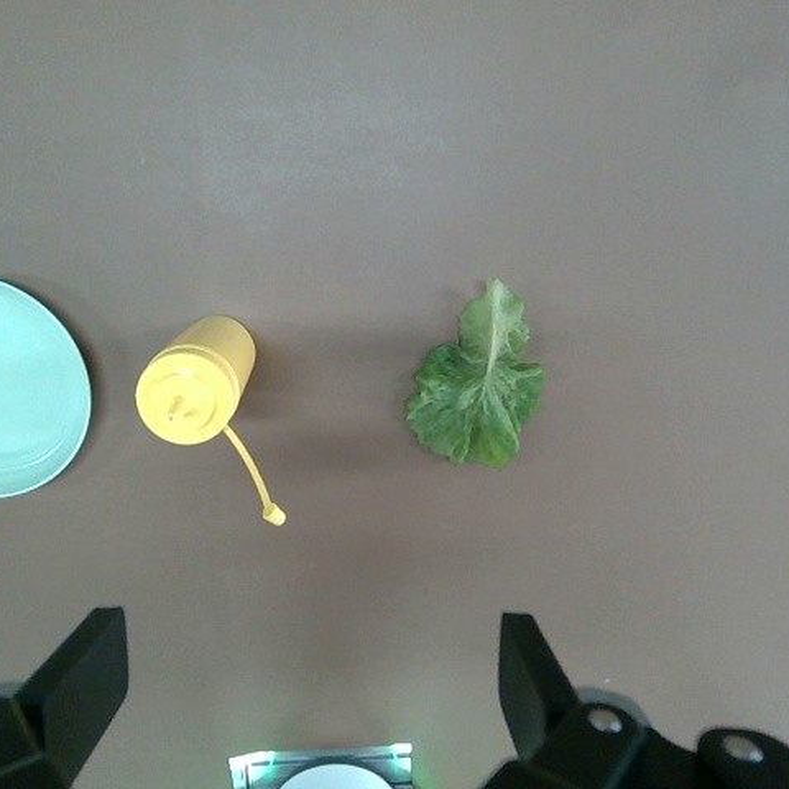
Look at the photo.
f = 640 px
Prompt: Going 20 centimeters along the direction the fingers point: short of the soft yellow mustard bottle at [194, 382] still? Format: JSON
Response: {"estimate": true}

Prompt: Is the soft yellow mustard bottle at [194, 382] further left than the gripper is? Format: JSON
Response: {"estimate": true}

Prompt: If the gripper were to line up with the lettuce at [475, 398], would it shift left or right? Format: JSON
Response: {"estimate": "right"}

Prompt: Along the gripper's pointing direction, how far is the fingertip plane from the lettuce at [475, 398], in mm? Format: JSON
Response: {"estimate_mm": 410}

